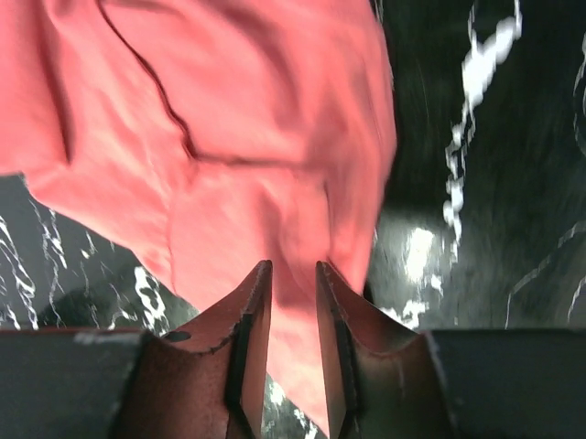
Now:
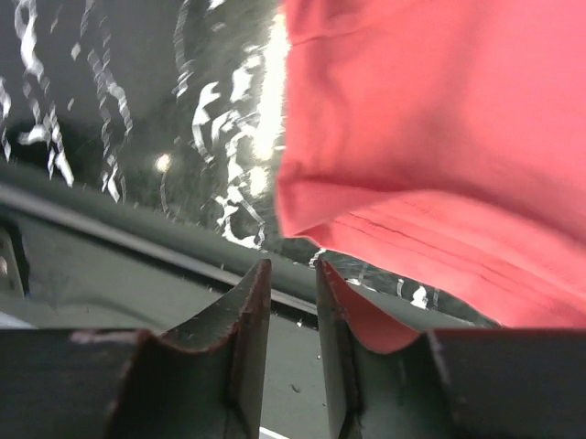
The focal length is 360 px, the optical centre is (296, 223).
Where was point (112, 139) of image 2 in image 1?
hidden
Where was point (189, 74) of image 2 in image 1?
hidden
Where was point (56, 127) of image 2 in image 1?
hidden
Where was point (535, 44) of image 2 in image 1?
hidden
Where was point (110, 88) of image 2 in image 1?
hidden
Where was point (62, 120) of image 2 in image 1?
hidden
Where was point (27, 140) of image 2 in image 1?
hidden
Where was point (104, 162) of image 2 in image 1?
hidden
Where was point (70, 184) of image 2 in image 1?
hidden
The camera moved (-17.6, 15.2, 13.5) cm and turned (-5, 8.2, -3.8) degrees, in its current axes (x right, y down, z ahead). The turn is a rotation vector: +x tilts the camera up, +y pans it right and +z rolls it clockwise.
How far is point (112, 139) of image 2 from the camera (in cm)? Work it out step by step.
Match in image 1: hidden, so can't triangulate
Depth by eye ≈ 20.3 cm
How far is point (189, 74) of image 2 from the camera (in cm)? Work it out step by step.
Match in image 1: hidden, so can't triangulate
Depth by eye ≈ 17.3 cm
